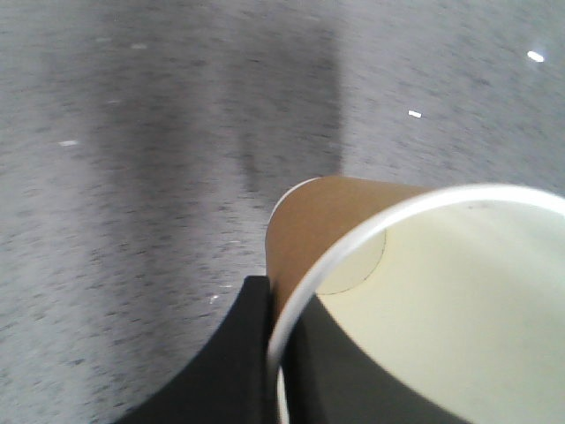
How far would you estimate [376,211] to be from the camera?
0.279ft

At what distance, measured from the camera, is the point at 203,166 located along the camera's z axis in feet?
0.864

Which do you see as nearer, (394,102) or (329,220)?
(329,220)

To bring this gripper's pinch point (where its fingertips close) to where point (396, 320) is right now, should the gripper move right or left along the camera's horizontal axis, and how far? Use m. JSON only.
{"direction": "right", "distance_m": 0.044}

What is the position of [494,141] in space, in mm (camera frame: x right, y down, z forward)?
(146, -36, 291)

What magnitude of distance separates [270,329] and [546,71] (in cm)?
29.6

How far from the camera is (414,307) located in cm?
15.7

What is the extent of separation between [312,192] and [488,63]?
0.660ft

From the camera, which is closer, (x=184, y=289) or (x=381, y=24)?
(x=184, y=289)

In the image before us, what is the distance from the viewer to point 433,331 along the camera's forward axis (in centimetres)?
14.6

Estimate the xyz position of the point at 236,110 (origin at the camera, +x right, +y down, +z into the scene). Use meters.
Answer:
(-0.024, -0.052, 0.268)

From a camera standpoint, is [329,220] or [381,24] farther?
[381,24]

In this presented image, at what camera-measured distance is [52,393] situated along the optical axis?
24.6 centimetres

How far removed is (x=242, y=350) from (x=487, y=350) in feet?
0.287

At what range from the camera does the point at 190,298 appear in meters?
0.258

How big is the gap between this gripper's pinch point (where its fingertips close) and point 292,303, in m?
0.028

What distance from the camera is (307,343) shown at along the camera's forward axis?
0.269 ft

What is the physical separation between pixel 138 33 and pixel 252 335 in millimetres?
231

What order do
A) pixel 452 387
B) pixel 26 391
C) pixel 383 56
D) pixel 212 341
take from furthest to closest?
pixel 383 56, pixel 26 391, pixel 452 387, pixel 212 341

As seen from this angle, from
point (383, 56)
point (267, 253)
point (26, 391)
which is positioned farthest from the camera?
point (383, 56)

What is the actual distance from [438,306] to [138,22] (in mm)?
228

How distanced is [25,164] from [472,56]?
28.7cm

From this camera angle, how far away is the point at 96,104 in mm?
257

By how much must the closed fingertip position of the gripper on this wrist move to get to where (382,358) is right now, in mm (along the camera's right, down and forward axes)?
(36, 24, 26)

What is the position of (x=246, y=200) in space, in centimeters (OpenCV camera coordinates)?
(-1.7, 0.3, 26.6)

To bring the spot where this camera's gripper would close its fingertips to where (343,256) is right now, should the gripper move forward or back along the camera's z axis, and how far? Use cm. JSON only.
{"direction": "back", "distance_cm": 4.1}

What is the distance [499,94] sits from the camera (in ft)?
0.960
